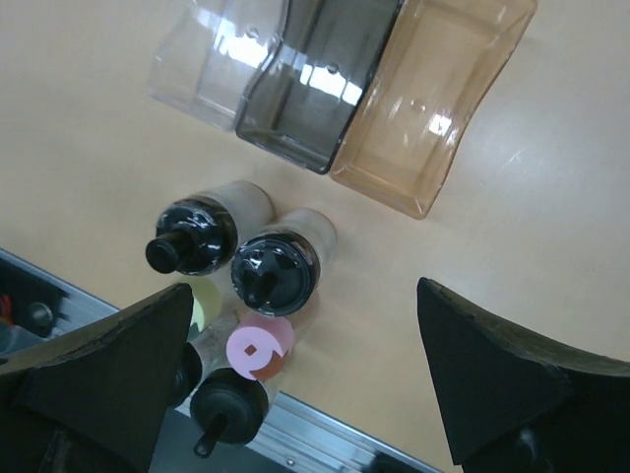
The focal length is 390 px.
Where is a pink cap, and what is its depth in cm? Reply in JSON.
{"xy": [261, 344], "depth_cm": 29.1}
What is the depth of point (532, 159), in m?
0.322
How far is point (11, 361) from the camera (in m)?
0.078
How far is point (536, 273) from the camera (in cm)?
34.4
